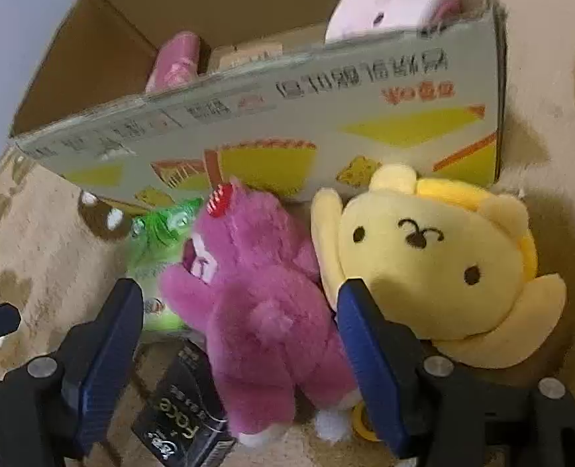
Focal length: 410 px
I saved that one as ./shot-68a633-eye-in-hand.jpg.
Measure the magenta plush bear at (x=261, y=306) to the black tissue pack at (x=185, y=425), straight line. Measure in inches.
3.2 inches
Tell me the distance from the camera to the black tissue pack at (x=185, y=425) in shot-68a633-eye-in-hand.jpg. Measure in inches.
7.1 inches
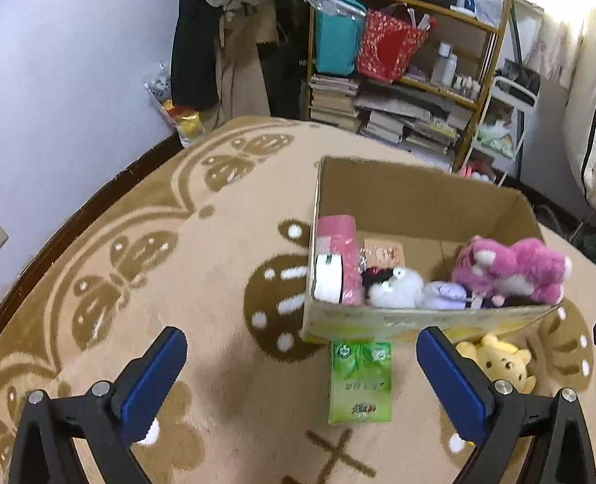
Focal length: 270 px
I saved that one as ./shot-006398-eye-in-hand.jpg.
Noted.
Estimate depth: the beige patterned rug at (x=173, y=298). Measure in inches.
10.9 inches
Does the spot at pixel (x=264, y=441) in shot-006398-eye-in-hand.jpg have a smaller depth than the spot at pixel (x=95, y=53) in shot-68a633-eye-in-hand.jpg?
yes
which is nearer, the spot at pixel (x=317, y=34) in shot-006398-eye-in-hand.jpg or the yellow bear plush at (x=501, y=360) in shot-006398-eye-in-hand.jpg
the yellow bear plush at (x=501, y=360) in shot-006398-eye-in-hand.jpg
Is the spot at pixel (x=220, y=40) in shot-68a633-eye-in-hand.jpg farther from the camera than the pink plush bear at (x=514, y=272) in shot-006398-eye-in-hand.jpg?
yes
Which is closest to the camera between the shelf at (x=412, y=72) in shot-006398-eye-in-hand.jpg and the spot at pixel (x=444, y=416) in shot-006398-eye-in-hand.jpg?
the spot at pixel (x=444, y=416) in shot-006398-eye-in-hand.jpg
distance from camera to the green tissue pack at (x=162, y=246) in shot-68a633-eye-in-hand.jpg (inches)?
8.6 inches
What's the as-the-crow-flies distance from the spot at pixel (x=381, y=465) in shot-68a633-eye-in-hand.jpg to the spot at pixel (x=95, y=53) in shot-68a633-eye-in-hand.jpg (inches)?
12.0 inches
